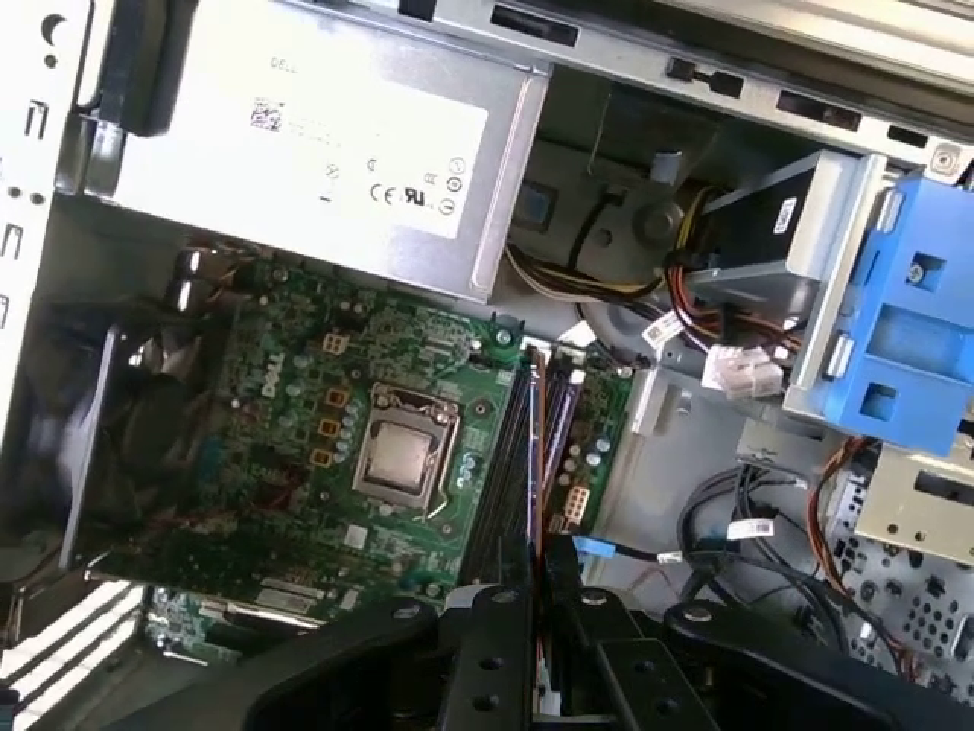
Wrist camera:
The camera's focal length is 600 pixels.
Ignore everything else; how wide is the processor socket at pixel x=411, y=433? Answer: around 0.051 m
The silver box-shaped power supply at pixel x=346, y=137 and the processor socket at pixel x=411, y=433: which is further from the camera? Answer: the processor socket
